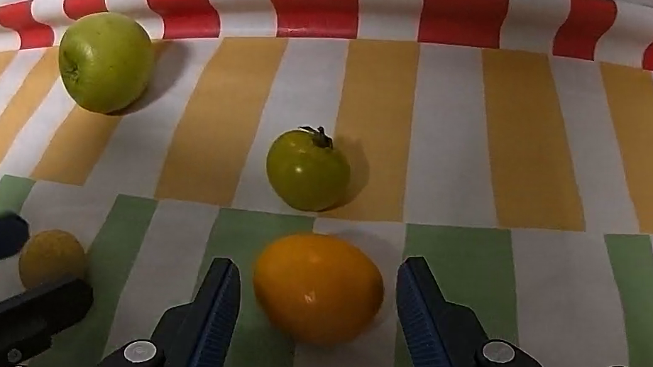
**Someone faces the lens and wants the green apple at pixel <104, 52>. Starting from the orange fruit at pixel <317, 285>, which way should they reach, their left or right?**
right

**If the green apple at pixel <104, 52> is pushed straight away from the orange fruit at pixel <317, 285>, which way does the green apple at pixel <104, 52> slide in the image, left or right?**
left

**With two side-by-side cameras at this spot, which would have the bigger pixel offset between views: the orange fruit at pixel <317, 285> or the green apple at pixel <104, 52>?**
the orange fruit

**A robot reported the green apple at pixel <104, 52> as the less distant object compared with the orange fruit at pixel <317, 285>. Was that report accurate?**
no

